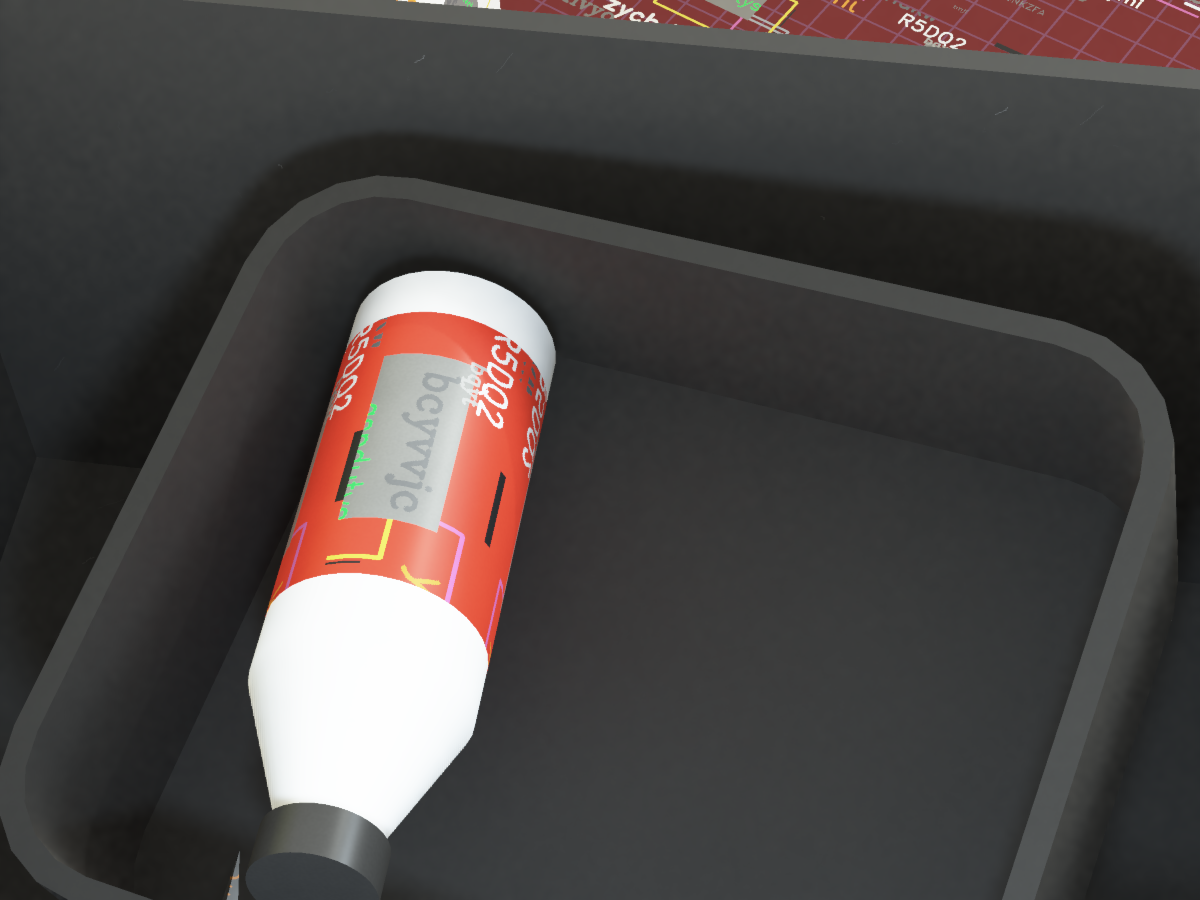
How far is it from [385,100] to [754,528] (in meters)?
0.151

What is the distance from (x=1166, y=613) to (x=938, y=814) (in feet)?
0.240

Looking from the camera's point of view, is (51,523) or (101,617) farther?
(51,523)

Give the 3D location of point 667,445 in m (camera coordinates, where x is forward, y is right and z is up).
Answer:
(0.674, 0.018, 0.001)

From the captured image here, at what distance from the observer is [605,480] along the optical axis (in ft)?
2.208

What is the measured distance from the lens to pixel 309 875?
1.821 ft

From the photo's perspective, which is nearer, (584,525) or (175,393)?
(584,525)

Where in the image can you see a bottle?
(393, 576)

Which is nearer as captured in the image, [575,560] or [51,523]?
[575,560]

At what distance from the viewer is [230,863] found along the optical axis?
64.4cm

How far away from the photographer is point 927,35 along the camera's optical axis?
2.240 metres

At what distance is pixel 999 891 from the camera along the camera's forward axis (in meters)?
0.599

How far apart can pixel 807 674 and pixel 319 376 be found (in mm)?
156

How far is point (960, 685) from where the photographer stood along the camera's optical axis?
24.62 inches

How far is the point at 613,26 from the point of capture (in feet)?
2.137

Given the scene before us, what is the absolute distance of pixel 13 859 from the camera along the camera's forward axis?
2.488 ft

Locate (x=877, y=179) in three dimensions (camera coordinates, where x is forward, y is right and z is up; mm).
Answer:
(677, 74, 72)

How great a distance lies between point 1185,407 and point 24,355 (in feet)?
1.169
